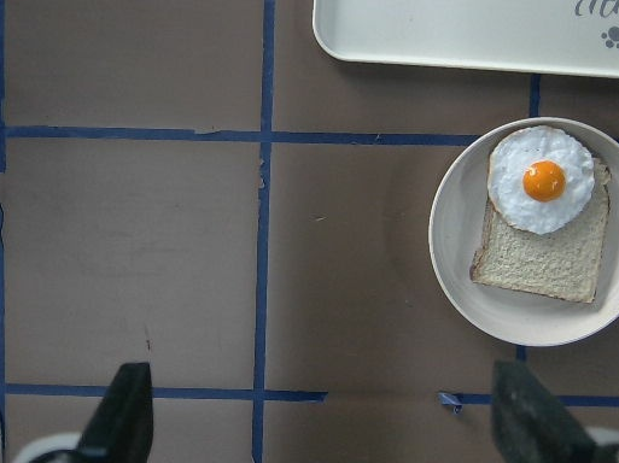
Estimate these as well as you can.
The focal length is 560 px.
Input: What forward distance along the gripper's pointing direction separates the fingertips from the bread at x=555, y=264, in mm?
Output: 328mm
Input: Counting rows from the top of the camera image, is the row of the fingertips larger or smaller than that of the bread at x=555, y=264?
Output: larger
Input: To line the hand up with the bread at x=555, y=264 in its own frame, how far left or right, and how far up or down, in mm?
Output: 237mm to the right, 56mm down
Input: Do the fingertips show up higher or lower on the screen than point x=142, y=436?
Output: higher
